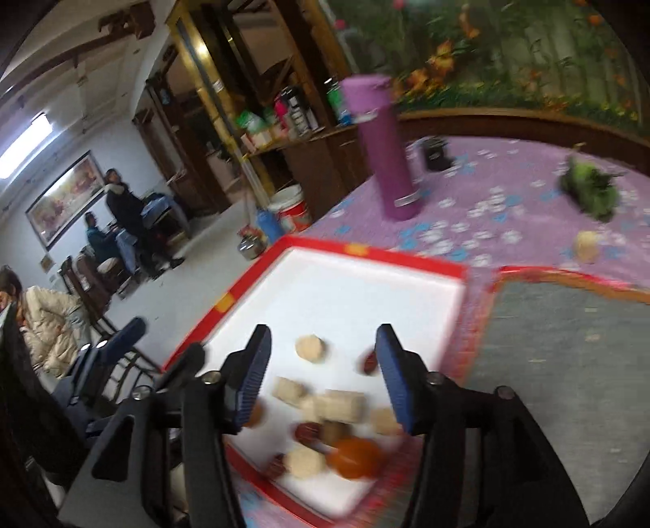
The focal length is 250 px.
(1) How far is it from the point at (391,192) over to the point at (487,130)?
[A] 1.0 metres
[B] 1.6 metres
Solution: A
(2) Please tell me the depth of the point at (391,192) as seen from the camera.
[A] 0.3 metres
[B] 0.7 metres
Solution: A
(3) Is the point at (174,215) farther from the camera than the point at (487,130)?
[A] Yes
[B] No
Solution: A
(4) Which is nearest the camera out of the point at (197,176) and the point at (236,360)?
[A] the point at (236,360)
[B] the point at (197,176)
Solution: A
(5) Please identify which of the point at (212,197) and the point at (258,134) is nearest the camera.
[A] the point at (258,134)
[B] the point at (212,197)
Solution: A
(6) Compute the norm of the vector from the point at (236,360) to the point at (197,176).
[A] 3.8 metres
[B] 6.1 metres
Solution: A
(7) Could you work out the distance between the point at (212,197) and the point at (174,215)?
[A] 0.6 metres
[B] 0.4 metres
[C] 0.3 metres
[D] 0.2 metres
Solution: A
